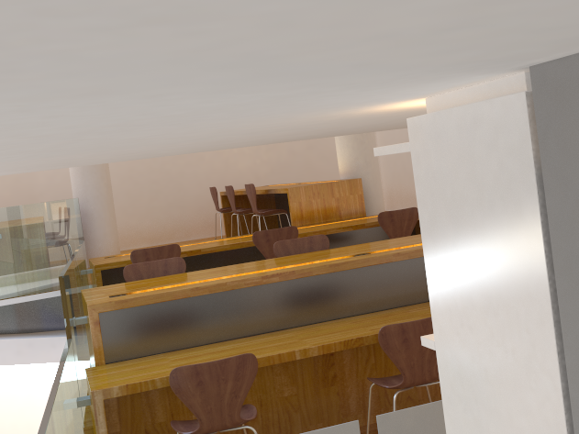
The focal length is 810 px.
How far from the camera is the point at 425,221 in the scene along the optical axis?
130 cm

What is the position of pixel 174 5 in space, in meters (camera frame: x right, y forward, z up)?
(-0.06, 0.40, 0.10)

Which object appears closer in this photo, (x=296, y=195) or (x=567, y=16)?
(x=567, y=16)

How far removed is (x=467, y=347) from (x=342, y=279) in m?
3.34

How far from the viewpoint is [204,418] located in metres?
3.57

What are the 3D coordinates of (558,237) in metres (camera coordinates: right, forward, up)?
(0.32, 0.96, -0.02)

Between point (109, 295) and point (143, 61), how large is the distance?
13.1 ft

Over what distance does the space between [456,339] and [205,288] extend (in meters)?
3.16

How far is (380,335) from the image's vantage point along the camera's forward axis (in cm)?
378

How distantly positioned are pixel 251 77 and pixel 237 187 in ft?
34.9

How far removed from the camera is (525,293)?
1052 millimetres

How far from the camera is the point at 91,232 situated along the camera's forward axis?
29.4ft

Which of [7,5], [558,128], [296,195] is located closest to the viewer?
[7,5]

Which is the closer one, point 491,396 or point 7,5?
point 7,5

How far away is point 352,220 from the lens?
25.0 ft

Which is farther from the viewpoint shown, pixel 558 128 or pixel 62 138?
pixel 62 138

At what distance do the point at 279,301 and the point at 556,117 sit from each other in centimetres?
360

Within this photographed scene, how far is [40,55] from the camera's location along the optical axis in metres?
0.49

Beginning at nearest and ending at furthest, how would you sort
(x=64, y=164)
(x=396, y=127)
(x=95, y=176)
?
(x=64, y=164), (x=396, y=127), (x=95, y=176)

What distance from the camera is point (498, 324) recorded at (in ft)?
3.70

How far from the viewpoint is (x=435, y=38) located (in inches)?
24.4

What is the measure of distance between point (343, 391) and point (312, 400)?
0.61ft

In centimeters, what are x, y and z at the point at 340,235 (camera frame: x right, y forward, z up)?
(50, 786, -18)
